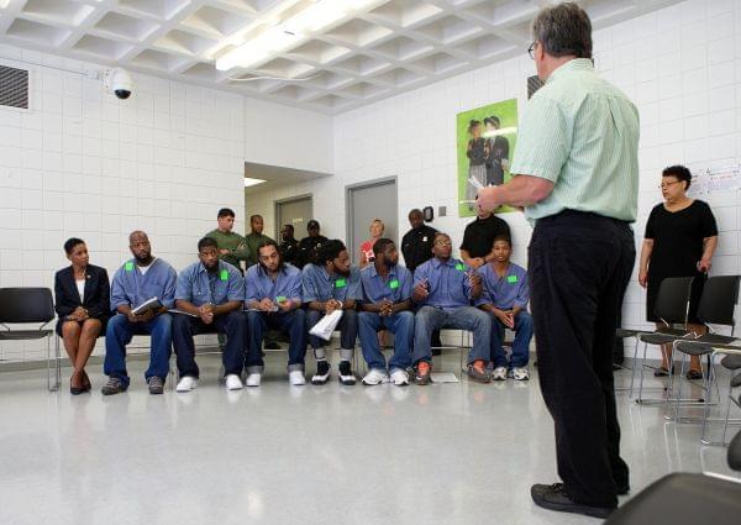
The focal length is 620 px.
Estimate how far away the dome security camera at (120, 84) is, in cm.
654.7
